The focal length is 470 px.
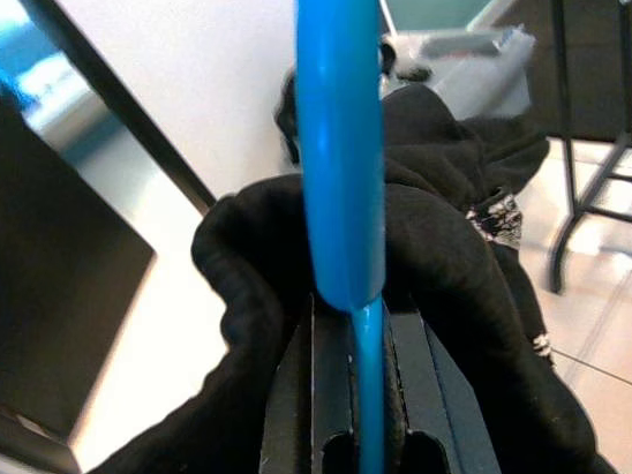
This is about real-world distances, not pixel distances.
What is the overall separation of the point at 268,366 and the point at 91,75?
1056 mm

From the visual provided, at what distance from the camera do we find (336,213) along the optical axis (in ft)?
0.209

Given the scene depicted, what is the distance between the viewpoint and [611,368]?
0.819m

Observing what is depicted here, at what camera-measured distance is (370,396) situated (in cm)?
7.1

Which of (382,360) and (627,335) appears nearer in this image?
(382,360)

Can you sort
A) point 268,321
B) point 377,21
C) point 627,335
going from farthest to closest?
point 627,335
point 268,321
point 377,21

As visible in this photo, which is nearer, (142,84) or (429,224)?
(429,224)

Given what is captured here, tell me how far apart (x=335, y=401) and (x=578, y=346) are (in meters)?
0.939

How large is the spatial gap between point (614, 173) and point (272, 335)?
3.845 ft

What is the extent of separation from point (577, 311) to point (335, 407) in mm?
976

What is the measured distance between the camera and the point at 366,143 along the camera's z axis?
0.199ft

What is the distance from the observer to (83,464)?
3.921 feet

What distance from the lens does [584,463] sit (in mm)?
107

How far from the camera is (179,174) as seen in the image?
1.115 metres

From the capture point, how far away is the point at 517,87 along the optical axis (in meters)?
1.011

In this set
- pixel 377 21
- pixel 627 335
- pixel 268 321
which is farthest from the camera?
pixel 627 335

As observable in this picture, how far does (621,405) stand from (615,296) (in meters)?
0.205

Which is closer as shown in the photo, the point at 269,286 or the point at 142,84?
the point at 269,286

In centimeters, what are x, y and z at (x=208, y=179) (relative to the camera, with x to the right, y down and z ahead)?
(-26.1, -14.2, 112.8)

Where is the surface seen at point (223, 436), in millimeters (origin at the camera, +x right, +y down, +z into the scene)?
(-16, 34, 80)

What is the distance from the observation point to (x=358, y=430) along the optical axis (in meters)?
0.069

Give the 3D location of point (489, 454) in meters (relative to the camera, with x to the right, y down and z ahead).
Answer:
(0.025, 0.031, 0.067)
